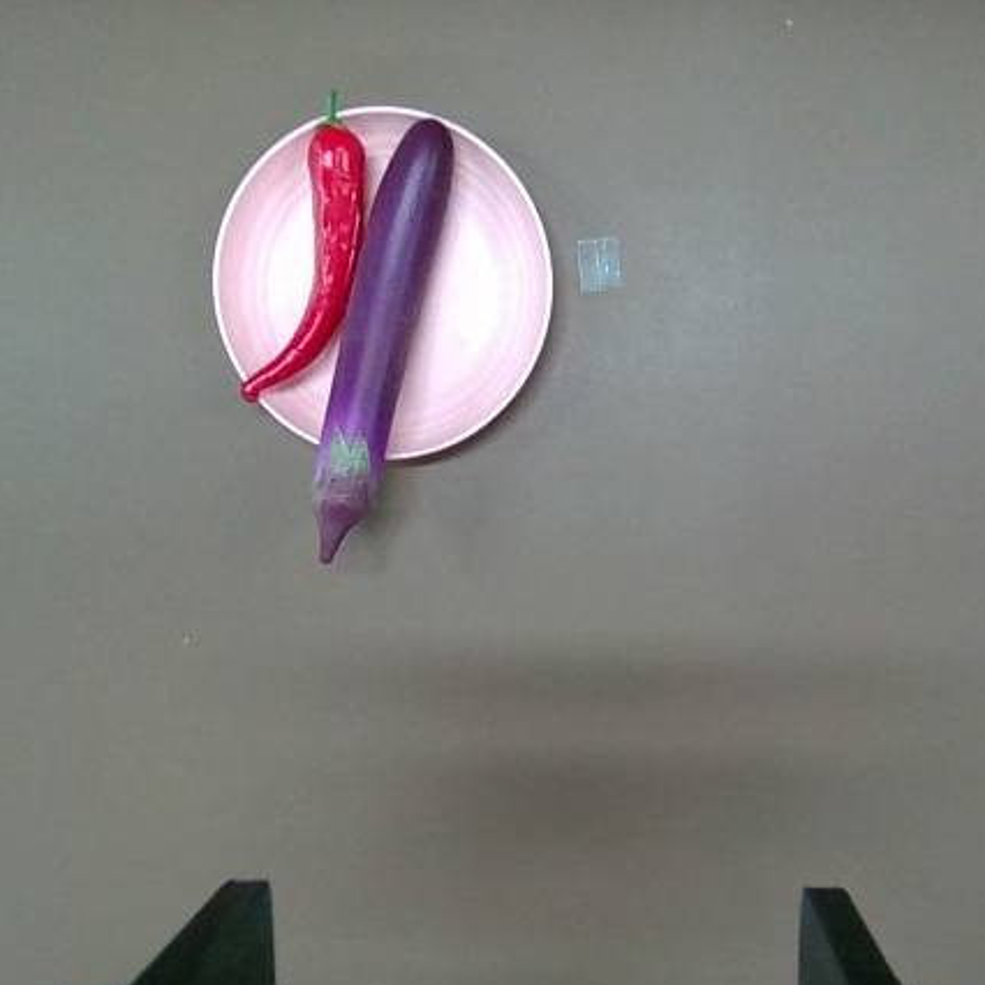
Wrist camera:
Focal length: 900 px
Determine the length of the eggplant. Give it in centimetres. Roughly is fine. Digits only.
25

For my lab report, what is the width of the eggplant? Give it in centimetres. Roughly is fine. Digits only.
4

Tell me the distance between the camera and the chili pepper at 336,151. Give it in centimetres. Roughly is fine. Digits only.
50

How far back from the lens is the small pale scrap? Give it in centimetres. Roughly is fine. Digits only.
53

